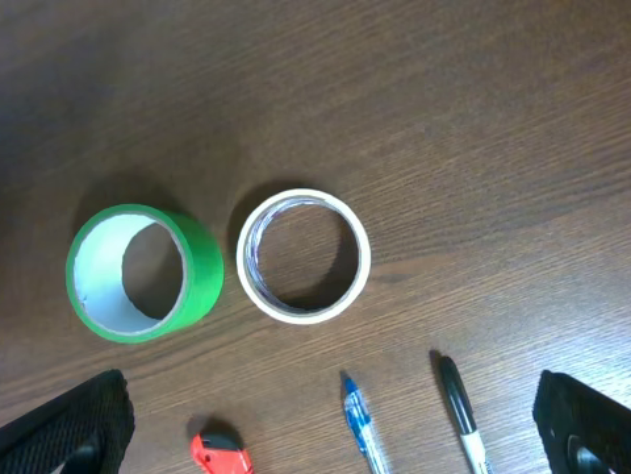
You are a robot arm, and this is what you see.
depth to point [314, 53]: 0.320 metres.
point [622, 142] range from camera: 0.279 metres.
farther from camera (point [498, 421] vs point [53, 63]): Point [53, 63].
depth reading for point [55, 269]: 0.346 metres.
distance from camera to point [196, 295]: 0.285 metres.
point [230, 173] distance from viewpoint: 0.326 metres.
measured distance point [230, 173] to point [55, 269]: 0.161 metres.
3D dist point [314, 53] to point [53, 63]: 0.218 metres.
